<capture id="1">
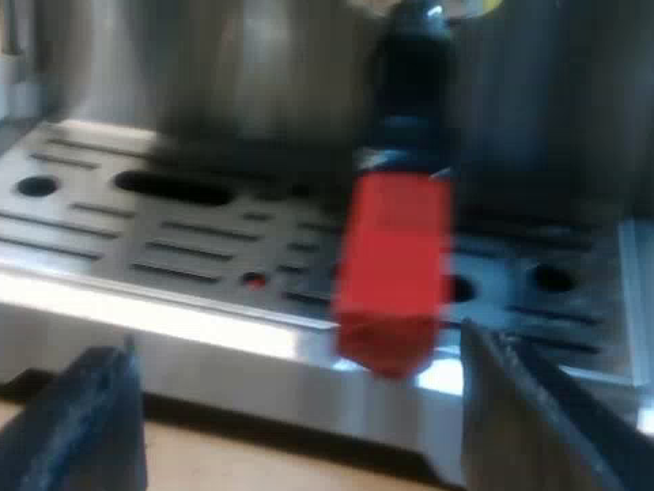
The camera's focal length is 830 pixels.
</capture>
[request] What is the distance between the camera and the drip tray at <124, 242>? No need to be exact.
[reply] 33 cm
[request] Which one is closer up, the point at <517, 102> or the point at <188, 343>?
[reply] the point at <188, 343>
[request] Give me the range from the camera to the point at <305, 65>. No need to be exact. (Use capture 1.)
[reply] 37 cm
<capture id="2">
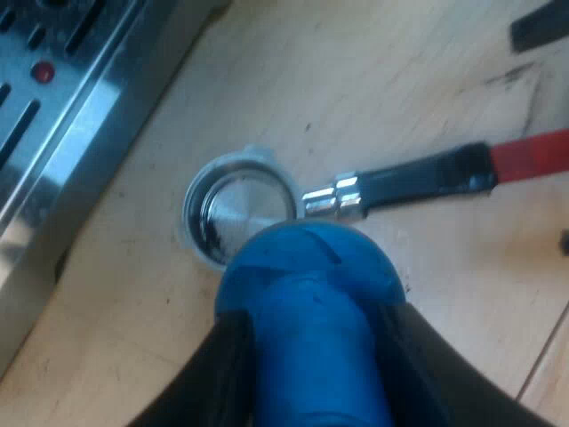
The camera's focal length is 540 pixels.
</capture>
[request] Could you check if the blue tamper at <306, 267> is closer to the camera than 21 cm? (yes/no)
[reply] yes
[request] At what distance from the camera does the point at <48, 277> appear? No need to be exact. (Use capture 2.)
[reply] 27 cm
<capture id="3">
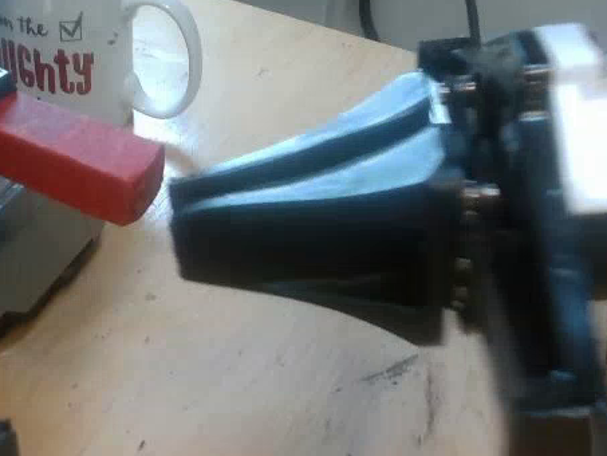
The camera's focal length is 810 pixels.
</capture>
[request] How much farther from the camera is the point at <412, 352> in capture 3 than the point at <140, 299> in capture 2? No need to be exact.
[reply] 9 cm
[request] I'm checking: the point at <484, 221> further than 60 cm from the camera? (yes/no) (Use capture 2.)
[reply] no
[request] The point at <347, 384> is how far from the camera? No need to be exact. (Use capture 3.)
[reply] 36 cm
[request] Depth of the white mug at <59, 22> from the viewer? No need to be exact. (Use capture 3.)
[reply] 42 cm
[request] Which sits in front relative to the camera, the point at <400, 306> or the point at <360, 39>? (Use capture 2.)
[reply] the point at <400, 306>
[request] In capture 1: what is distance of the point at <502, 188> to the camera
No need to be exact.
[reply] 38 cm
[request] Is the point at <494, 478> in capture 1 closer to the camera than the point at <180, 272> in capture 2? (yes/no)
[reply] yes
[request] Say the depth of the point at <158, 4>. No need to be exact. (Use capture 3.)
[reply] 44 cm
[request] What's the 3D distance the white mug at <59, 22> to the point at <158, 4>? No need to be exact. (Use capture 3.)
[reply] 5 cm
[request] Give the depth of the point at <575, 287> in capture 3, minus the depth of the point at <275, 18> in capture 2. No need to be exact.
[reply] -16 cm
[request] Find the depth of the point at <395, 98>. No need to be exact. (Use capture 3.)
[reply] 22 cm
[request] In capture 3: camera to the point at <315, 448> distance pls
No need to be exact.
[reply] 33 cm
